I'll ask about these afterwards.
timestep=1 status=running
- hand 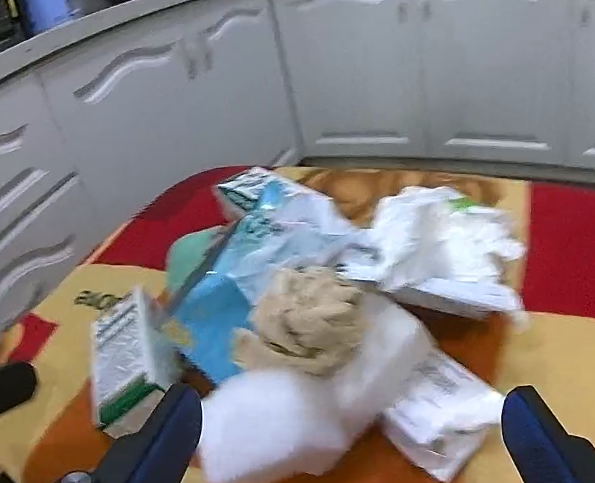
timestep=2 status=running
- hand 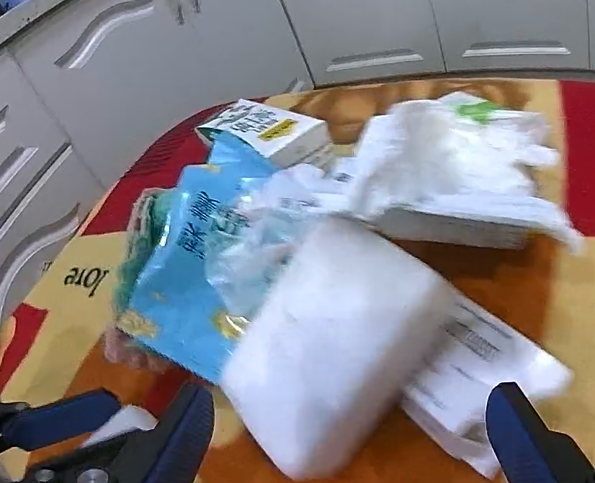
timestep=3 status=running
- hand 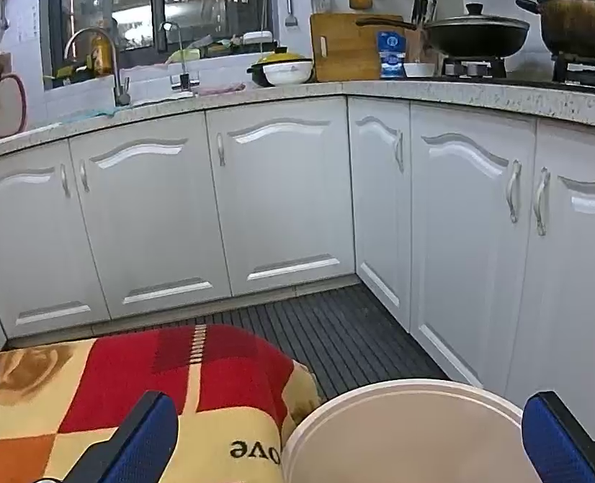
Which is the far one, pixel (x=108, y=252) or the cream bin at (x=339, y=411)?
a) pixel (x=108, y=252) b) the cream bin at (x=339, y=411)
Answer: a
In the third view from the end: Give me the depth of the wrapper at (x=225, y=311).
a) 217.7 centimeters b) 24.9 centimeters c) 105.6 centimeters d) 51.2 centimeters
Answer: b
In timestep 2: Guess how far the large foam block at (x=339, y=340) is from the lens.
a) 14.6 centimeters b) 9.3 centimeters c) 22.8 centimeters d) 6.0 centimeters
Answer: a
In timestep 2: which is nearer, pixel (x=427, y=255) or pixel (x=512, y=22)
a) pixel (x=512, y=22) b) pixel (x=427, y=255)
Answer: b
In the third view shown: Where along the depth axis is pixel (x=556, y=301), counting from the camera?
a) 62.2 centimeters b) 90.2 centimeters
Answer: a
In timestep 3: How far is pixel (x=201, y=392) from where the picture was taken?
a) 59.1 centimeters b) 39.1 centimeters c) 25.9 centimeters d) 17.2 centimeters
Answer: b
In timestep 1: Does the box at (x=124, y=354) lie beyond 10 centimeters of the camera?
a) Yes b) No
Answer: a
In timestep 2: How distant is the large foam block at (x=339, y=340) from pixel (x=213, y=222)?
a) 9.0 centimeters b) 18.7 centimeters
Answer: a
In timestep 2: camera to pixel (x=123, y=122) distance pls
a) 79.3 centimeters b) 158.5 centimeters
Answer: a
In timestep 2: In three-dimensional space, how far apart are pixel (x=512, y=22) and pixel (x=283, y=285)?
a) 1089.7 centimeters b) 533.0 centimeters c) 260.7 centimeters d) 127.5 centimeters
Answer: d
